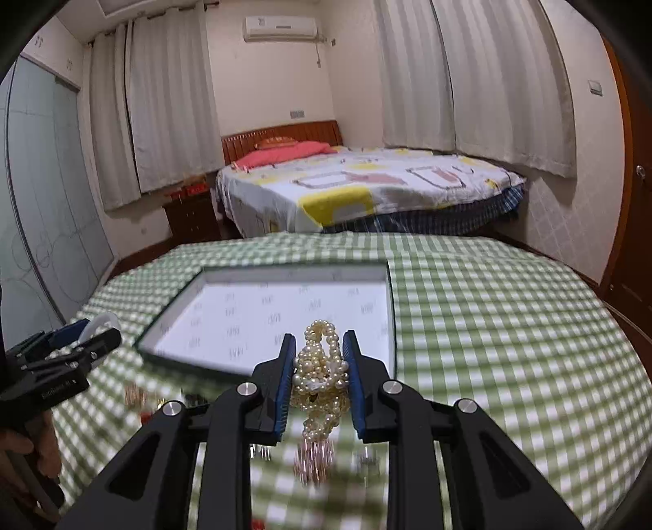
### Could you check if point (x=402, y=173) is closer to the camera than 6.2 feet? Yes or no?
Yes

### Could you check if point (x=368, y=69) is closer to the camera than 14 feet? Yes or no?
Yes

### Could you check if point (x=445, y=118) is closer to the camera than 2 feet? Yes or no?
No

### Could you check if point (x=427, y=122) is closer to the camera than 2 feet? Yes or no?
No

